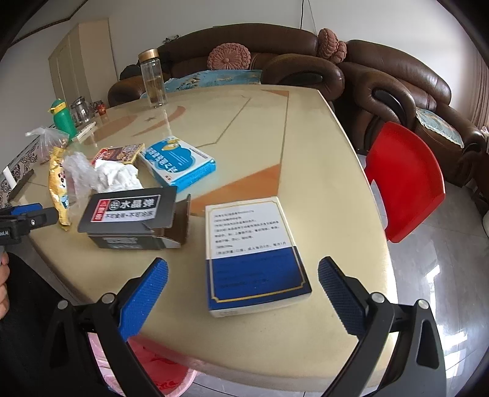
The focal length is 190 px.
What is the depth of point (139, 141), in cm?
31.7
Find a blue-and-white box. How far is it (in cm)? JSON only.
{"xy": [257, 256], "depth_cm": 11.5}
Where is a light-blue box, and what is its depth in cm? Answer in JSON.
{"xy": [178, 163], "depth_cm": 20.1}
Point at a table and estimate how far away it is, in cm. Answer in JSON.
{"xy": [260, 131], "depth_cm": 29.4}
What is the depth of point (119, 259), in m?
0.142
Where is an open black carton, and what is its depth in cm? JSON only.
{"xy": [128, 213], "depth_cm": 13.8}
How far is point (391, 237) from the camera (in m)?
0.275
